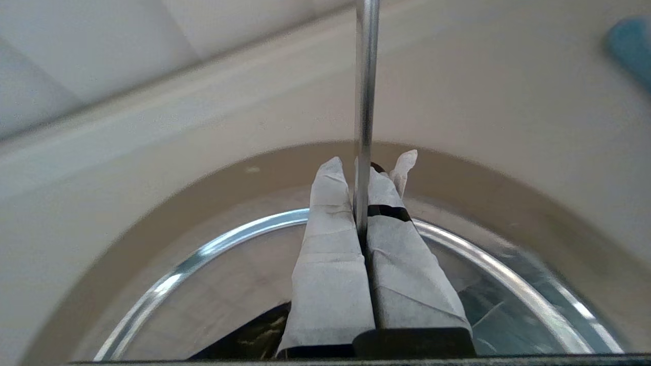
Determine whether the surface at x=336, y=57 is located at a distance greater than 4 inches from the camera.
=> Yes.
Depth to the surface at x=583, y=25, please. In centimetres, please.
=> Approximately 20.3 centimetres.
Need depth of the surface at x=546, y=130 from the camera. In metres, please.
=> Approximately 0.176 metres.
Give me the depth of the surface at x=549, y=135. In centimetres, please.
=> Approximately 17.5 centimetres.
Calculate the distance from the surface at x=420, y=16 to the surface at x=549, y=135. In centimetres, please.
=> Approximately 10.8 centimetres.
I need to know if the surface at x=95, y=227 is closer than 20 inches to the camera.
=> Yes.
